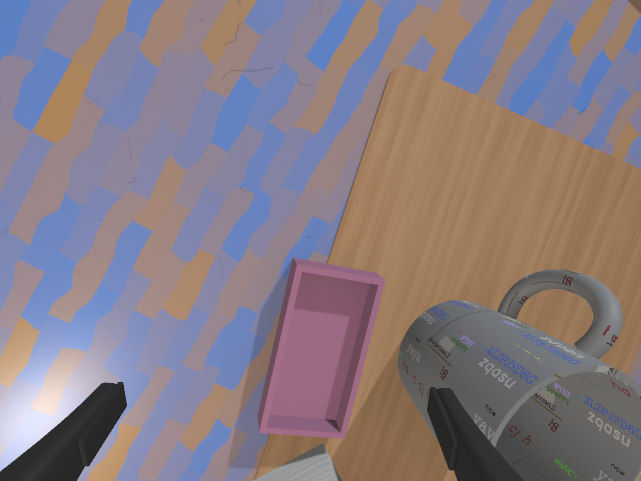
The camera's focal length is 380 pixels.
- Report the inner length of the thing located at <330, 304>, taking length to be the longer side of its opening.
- Around 3.3 inches.
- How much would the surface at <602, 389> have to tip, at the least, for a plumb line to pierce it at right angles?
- Around 90°.
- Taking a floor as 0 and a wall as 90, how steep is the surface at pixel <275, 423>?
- Around 88°.
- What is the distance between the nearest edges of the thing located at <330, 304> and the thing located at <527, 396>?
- Around 1.0 inches.
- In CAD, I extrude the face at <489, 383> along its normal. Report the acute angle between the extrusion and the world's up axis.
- Around 89°.
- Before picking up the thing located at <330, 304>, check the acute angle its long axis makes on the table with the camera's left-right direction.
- Around 77°.
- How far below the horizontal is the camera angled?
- Around 74°.
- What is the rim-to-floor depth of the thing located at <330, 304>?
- Around 0.4 inches.
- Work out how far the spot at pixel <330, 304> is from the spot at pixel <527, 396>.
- Around 3.9 inches.
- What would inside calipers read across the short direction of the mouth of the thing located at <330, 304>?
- Around 1.6 inches.
